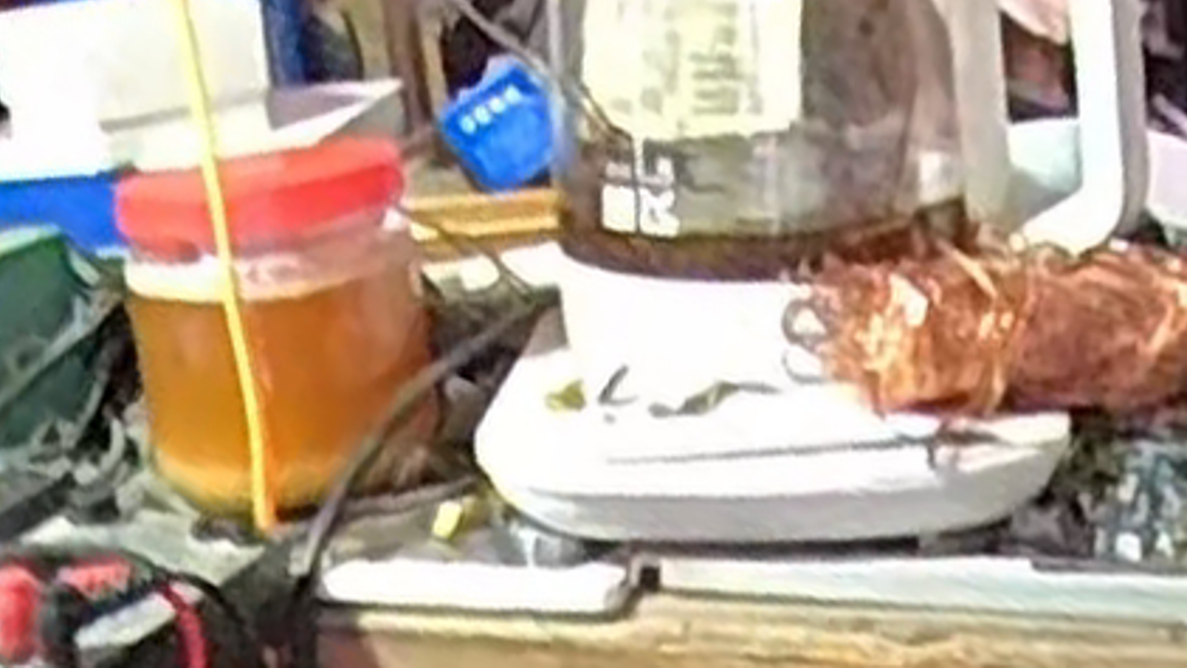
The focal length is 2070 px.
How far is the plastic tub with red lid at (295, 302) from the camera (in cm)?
66.0
